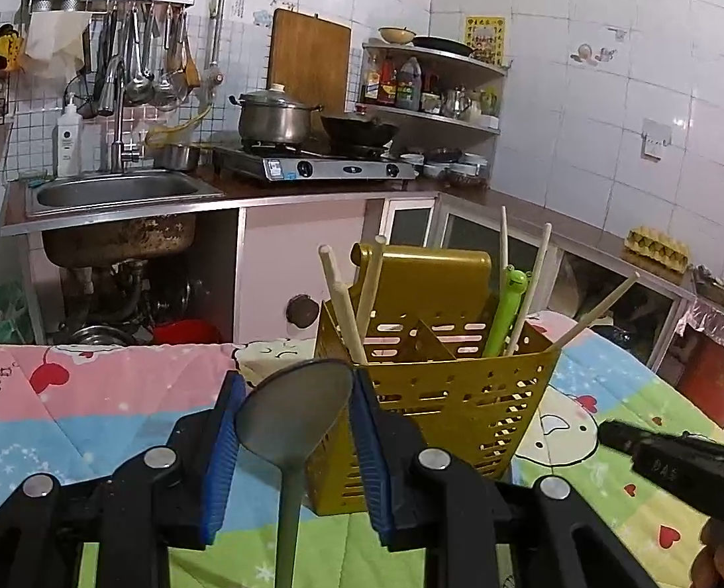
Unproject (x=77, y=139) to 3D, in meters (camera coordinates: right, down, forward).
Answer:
(-0.899, -0.505, 1.016)

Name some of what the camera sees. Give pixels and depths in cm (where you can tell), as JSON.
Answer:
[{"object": "metal spoon", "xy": [293, 424], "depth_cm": 11.3}, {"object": "wall tiles", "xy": [627, 59]}]

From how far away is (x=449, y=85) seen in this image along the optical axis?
1919 millimetres

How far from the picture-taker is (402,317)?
289mm

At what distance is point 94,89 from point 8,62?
329mm

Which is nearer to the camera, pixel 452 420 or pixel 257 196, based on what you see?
pixel 452 420

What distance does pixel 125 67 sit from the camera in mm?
1001

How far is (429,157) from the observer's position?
2.096 meters

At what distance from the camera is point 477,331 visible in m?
0.315

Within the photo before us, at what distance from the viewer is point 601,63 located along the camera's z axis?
1464 millimetres

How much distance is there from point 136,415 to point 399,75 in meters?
1.987

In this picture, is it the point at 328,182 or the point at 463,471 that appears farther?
the point at 328,182

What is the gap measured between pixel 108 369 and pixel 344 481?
0.766 ft

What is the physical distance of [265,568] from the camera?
0.200 metres

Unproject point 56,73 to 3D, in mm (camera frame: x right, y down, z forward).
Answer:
(-896, -678, 848)

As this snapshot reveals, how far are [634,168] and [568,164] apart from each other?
1.140ft

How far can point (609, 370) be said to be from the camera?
0.458 meters

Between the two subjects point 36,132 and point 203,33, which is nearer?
point 36,132
